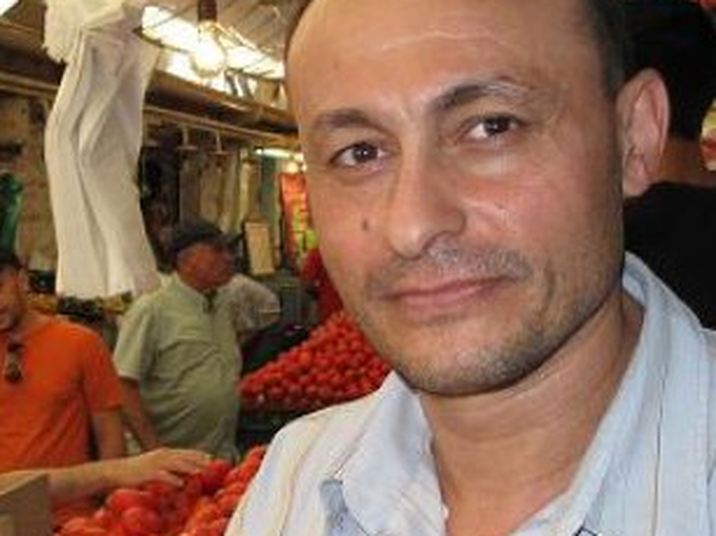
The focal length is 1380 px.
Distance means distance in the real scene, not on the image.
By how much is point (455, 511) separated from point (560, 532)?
22 cm

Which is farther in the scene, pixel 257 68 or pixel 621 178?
pixel 257 68

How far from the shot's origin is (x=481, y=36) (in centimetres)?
143

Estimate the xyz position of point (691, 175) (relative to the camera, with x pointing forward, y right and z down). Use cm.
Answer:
(313, 74, -20)

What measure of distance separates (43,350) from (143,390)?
1087 mm

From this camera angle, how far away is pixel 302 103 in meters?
1.54

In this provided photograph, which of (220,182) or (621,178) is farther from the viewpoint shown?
(220,182)

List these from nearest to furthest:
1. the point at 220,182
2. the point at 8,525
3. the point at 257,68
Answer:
the point at 8,525 < the point at 257,68 < the point at 220,182

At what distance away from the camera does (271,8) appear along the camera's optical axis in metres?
12.5

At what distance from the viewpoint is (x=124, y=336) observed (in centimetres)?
673

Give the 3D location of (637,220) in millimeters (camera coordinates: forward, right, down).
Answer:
(3003, 596, -100)

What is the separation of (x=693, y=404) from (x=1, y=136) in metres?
11.0

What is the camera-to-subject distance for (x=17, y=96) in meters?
11.9

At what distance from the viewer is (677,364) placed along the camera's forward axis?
1446 millimetres

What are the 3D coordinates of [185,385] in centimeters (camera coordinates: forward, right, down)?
(673, -85, 58)

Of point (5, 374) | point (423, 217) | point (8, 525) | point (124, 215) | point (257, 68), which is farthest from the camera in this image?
point (257, 68)

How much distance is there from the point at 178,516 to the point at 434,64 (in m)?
3.07

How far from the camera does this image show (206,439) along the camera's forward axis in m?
6.83

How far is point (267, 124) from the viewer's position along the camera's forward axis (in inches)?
775

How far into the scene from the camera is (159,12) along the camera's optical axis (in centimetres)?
1137

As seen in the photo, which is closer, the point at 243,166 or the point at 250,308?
the point at 250,308

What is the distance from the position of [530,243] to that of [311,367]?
22.9 ft

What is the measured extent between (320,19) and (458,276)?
333 mm
